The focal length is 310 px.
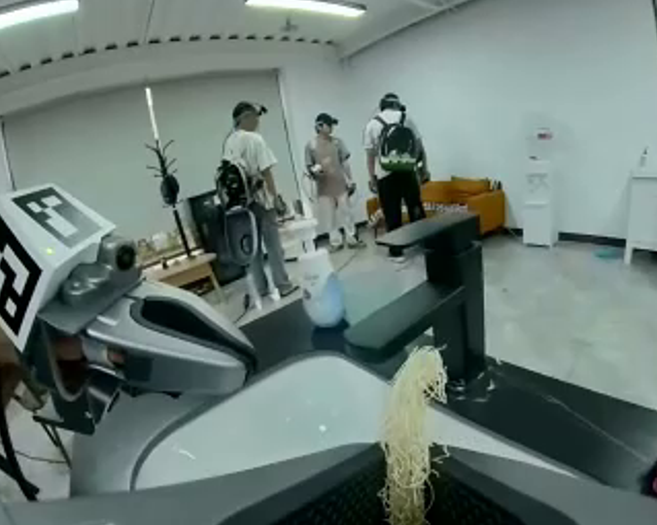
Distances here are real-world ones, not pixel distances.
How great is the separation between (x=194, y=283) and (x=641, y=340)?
4.015 m

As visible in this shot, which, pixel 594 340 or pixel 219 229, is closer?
pixel 594 340

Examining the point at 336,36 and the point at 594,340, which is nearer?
the point at 594,340

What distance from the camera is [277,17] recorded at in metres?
3.316

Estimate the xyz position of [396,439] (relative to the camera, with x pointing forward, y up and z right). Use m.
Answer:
(0.088, -0.057, 0.020)

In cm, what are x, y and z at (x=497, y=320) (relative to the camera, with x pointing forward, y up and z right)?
(166.0, -34.1, 100.4)

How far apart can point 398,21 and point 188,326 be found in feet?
14.744

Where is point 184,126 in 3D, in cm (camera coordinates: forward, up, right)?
(381.6, 169.1, -184.5)

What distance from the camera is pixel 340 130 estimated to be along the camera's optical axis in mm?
4725

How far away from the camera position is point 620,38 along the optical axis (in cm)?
162.2

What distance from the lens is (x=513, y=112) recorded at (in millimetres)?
2680

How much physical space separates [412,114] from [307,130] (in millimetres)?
1578

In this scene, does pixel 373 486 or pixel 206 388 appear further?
pixel 206 388

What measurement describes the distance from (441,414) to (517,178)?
334.3 cm

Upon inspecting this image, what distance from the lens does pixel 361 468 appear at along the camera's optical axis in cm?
7.9

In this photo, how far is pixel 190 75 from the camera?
3.734 metres

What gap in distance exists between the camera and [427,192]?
11.417 feet

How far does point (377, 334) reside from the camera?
0.219 meters

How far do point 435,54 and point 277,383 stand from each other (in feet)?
13.260

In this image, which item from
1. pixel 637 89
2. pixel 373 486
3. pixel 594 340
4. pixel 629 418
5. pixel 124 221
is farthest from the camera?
pixel 124 221

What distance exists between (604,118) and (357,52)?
3464 mm

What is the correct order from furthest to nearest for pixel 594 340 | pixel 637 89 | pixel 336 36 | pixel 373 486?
1. pixel 336 36
2. pixel 637 89
3. pixel 594 340
4. pixel 373 486

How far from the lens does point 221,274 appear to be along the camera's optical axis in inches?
144.83
